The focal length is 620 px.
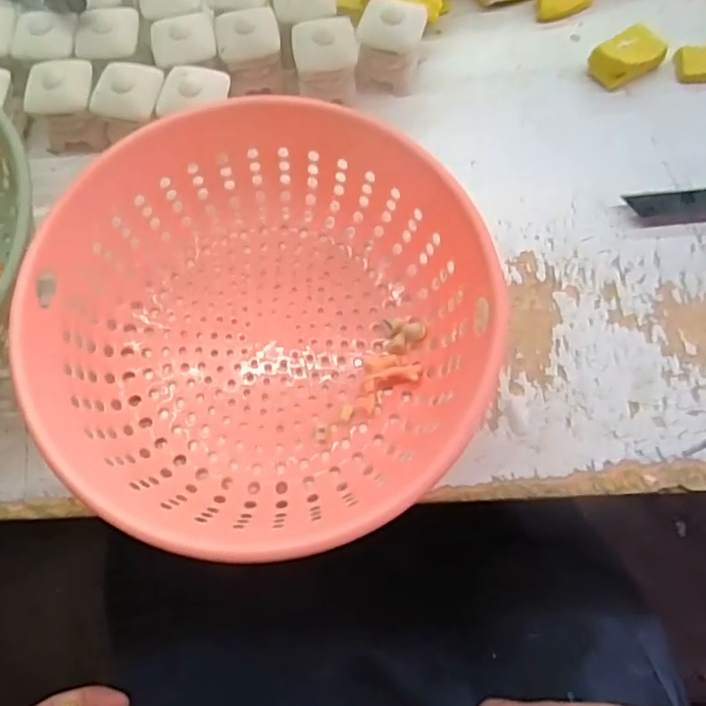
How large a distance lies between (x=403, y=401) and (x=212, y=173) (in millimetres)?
176

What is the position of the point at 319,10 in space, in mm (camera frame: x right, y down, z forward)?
(-22, -227, 392)

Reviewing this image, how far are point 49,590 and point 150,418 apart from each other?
0.908 metres

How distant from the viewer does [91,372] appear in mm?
333

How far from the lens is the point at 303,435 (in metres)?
0.348

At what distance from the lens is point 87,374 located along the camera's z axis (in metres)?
0.330

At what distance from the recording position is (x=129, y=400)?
0.347 meters

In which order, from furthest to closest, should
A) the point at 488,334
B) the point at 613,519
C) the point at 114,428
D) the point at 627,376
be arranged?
the point at 613,519
the point at 627,376
the point at 114,428
the point at 488,334

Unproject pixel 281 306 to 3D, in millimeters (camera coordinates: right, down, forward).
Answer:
(-43, -29, 369)

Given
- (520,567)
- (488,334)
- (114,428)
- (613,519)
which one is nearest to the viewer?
(488,334)

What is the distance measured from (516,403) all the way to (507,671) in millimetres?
236

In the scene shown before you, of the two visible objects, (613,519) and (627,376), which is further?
(613,519)

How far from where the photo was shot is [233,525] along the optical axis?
0.297 metres

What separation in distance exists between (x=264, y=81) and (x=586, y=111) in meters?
0.220

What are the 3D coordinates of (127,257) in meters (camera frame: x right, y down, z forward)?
(-0.133, -0.057, 0.357)

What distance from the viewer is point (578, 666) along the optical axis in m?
0.464

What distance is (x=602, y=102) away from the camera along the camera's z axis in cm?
42.0

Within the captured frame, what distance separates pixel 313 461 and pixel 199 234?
0.513 feet

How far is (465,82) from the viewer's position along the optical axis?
417 mm

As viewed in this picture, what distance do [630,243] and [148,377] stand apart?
0.301 metres

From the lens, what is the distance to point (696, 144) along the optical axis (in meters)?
0.415

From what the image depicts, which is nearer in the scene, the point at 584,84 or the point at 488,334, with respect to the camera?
the point at 488,334

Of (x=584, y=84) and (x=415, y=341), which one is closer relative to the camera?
(x=415, y=341)
